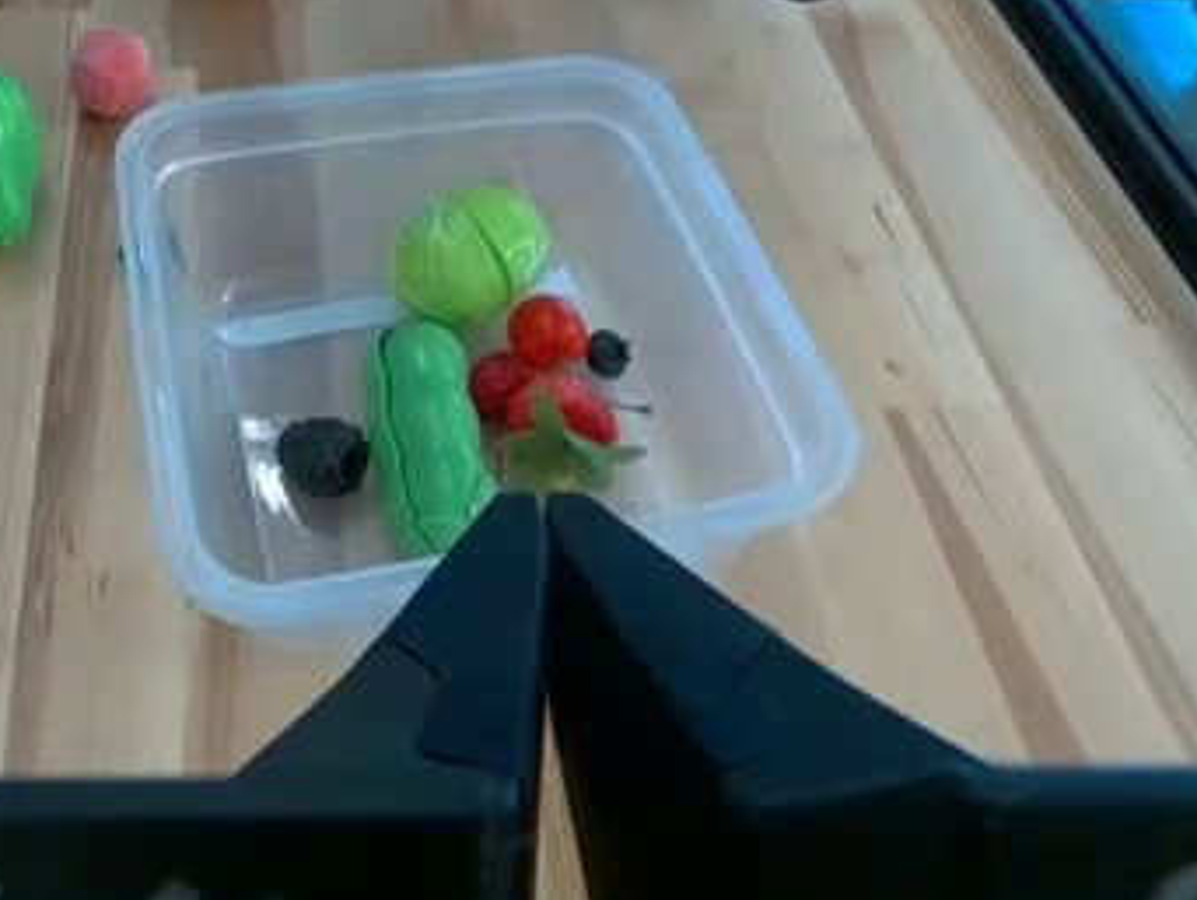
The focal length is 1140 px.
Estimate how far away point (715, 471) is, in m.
0.345
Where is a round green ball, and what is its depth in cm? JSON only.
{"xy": [470, 257], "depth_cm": 35.6}
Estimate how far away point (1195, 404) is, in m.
0.391
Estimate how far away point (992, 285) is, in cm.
41.7
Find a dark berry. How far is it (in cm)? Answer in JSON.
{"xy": [323, 457], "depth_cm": 32.4}
